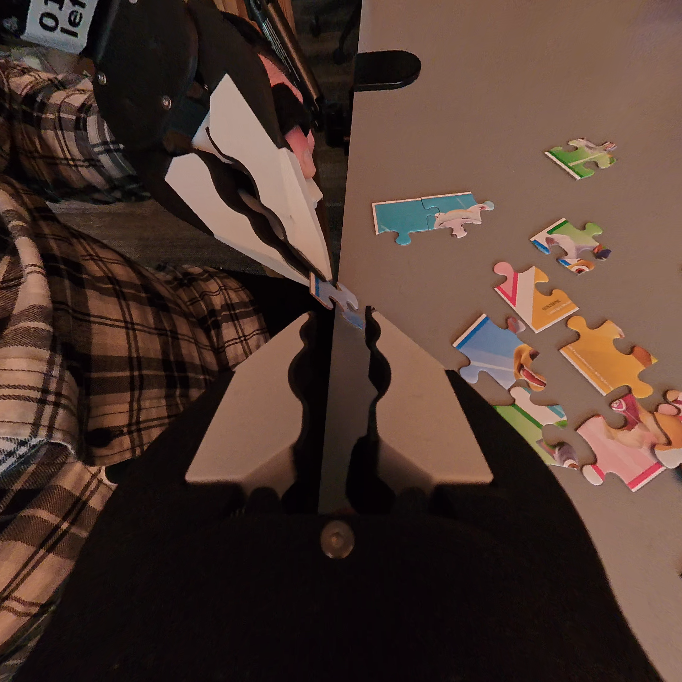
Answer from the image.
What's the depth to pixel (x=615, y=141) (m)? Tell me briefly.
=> Its depth is about 0.232 meters.
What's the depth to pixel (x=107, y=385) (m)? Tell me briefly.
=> Its depth is about 0.189 meters.
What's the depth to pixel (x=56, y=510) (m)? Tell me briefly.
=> Its depth is about 0.158 meters.
